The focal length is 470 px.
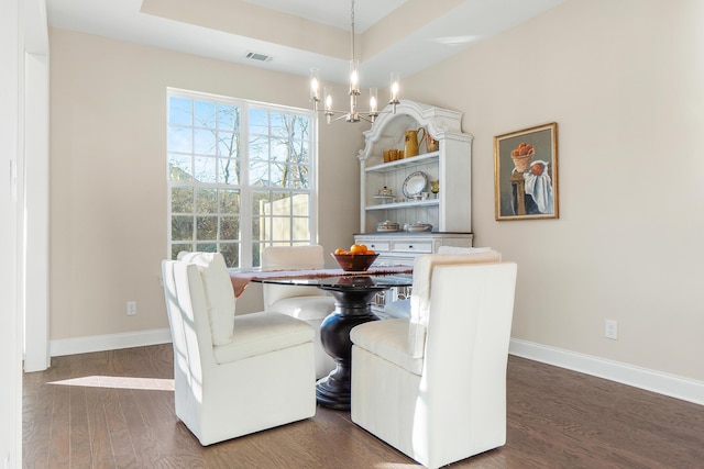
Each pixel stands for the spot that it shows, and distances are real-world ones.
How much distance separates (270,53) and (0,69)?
3.48 m

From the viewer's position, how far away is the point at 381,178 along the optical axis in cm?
529

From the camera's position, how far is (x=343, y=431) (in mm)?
2334

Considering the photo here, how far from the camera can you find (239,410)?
7.33ft

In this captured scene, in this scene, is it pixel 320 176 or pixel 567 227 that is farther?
pixel 320 176

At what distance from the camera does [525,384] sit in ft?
10.1

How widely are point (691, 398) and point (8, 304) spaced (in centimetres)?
342

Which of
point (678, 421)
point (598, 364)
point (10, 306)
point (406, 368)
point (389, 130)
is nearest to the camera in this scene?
point (10, 306)

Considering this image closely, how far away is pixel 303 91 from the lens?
16.7 ft

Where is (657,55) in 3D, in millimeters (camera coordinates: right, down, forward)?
(1953, -1147, 2980)

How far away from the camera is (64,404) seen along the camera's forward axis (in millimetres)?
2719

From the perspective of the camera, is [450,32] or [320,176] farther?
[320,176]

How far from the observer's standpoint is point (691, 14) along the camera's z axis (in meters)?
2.83

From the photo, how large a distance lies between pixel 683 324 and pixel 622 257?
542 mm

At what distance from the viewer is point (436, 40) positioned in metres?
4.18

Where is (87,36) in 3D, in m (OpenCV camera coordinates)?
(-2.26, -1.70, 3.99)

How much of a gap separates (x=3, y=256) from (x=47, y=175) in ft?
9.02

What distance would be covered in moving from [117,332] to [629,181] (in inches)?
166

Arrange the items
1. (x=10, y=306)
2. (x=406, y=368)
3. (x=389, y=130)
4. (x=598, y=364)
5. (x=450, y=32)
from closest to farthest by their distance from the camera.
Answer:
(x=10, y=306) < (x=406, y=368) < (x=598, y=364) < (x=450, y=32) < (x=389, y=130)

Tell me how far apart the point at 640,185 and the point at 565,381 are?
4.60ft

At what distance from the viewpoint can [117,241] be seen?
409cm

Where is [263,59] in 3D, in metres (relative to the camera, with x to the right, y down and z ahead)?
(-0.88, -1.73, 4.61)
